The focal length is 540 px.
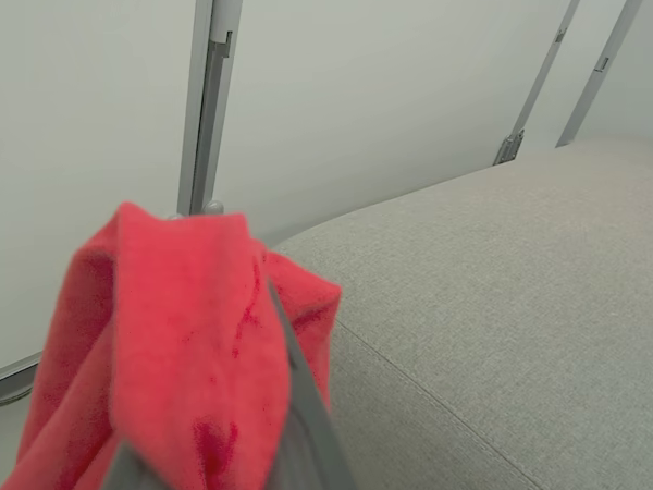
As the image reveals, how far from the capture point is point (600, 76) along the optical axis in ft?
4.736

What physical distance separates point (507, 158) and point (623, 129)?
311mm

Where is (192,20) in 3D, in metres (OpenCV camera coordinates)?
(-0.162, -0.273, 0.626)

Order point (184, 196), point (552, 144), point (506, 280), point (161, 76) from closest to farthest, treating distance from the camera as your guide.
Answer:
1. point (506, 280)
2. point (161, 76)
3. point (184, 196)
4. point (552, 144)

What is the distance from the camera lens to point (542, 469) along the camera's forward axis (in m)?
0.410

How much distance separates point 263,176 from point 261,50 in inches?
8.51

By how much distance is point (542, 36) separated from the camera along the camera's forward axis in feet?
4.456

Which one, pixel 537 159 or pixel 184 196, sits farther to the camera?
pixel 537 159

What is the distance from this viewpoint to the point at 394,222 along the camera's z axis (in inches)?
25.57

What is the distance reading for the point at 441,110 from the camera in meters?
1.204

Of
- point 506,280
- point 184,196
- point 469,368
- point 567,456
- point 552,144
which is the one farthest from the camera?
point 552,144

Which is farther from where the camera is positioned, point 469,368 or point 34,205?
point 34,205

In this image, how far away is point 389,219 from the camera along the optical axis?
0.662 m

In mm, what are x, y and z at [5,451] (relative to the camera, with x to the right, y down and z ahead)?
(-425, 277, 646)

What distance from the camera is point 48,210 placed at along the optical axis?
0.599 m

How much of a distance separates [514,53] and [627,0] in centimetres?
30.5

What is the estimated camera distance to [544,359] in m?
0.482

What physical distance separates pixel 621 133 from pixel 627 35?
23.1 cm

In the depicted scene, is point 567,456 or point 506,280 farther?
point 506,280

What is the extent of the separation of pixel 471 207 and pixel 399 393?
32.2 cm

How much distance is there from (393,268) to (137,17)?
1.288 ft

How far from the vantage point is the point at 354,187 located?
1.111 meters

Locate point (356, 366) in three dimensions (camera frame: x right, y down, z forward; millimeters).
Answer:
(25, 109, 487)
